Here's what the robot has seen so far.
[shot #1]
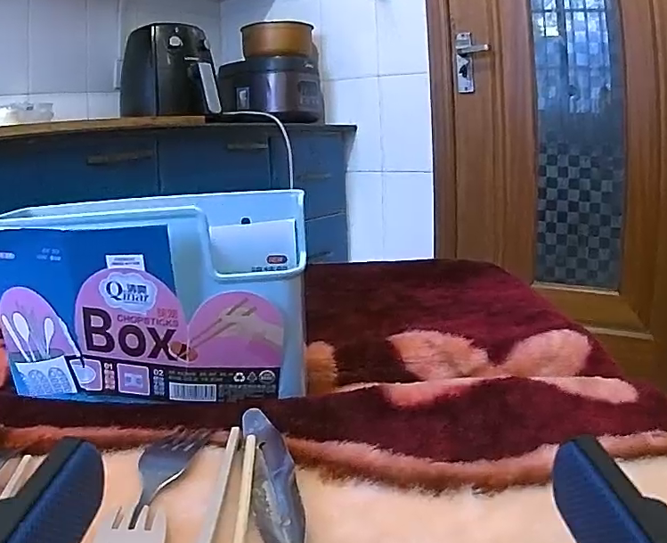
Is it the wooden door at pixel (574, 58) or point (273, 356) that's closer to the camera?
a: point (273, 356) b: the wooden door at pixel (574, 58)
a
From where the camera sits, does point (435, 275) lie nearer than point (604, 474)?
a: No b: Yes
a
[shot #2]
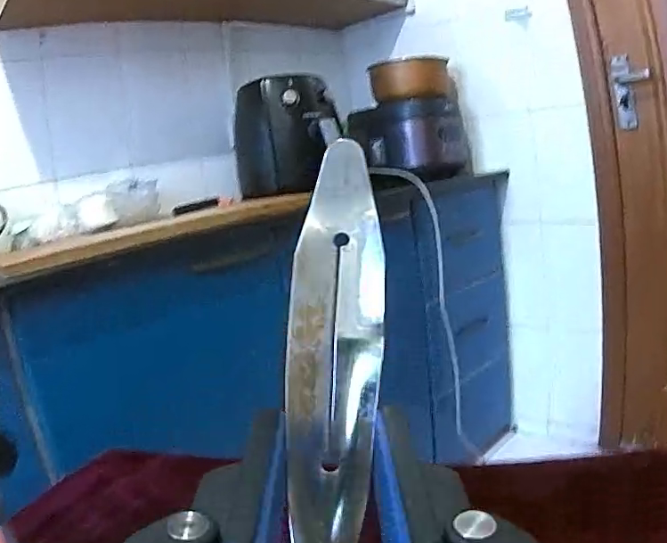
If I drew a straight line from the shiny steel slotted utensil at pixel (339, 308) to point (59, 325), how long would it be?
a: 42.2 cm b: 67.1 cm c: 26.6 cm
b
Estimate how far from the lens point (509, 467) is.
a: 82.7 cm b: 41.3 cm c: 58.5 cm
b
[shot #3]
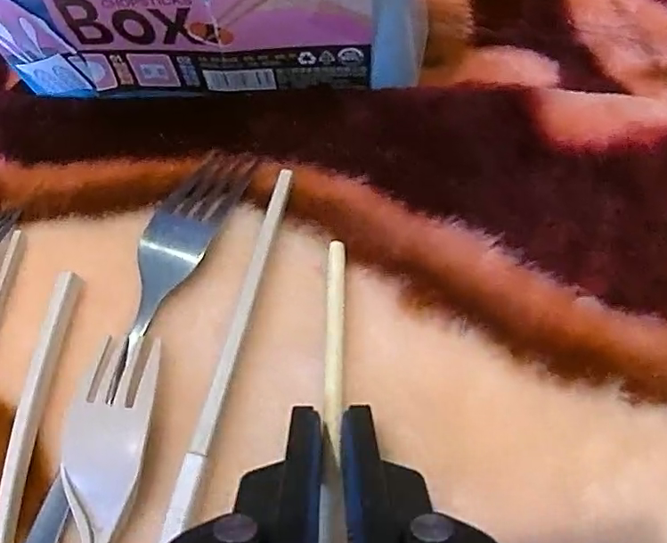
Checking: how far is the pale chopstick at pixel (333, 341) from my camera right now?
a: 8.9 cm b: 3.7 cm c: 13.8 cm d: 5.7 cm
c
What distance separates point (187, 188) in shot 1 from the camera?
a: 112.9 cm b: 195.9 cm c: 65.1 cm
a
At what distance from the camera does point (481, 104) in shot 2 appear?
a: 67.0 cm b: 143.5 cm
b
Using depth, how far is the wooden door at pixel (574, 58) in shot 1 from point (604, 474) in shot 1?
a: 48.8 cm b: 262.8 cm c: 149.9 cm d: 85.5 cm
c
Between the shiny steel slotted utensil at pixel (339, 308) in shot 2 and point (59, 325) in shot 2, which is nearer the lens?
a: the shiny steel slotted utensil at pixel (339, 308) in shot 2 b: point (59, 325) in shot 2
a
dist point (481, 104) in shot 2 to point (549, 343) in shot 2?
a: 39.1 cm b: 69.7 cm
b
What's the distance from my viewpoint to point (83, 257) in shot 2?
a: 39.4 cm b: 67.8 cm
b
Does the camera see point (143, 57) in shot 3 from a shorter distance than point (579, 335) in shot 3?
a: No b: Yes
a
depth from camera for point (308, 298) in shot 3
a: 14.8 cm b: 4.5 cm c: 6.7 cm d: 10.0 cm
a
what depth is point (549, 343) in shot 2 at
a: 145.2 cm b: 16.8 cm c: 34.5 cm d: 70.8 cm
a
